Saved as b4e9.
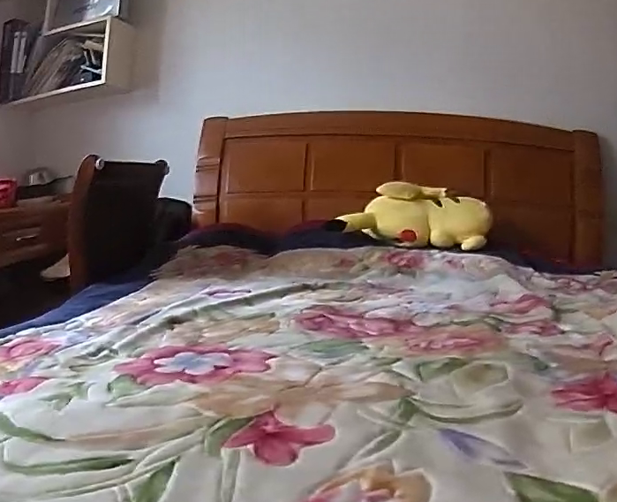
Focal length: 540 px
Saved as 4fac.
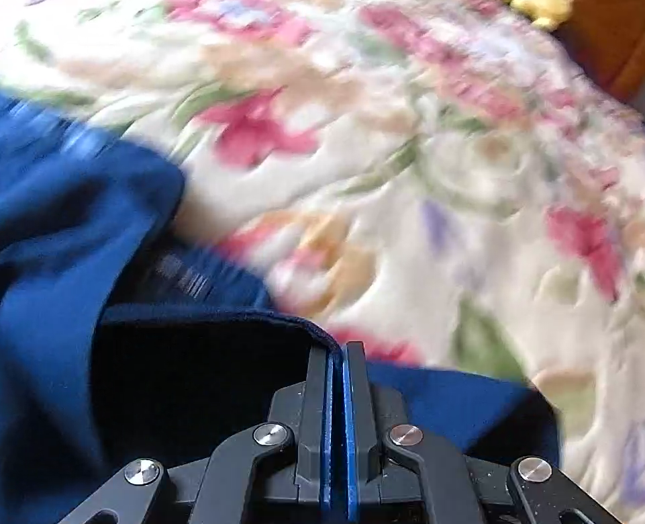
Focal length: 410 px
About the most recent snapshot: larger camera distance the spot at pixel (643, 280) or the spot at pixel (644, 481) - The spot at pixel (643, 280).
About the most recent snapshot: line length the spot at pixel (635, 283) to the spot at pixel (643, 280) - 0.029 meters.
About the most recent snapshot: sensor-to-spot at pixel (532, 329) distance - 0.255 meters.
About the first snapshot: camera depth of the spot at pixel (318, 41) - 1.940 meters.
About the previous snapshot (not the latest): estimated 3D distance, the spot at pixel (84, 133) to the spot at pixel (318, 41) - 1.011 meters.
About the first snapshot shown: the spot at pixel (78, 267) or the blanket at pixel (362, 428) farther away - The spot at pixel (78, 267).
